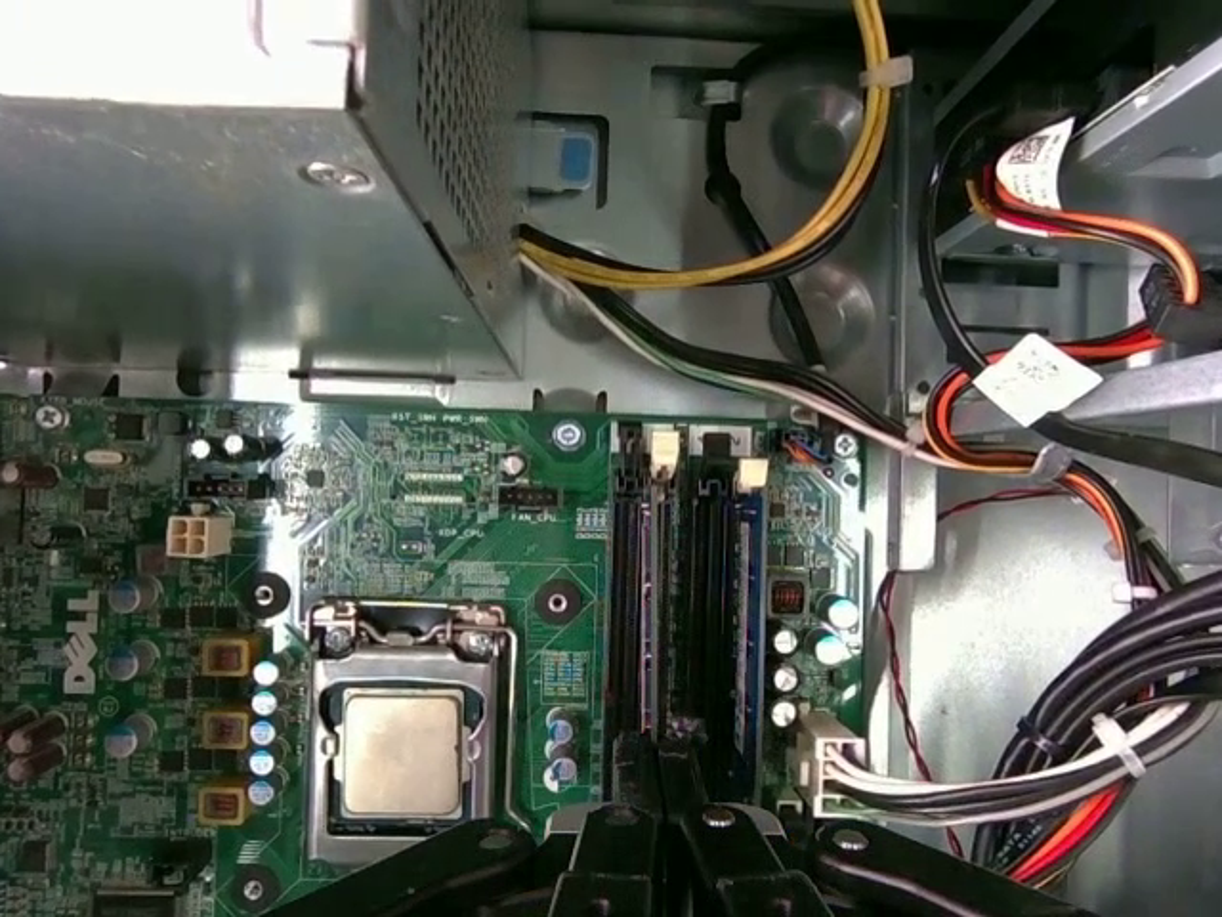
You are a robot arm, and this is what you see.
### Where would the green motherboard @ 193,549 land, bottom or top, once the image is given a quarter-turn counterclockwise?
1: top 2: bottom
2

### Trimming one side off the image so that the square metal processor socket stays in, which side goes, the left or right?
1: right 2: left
1

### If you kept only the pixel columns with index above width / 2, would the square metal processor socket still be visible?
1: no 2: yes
1

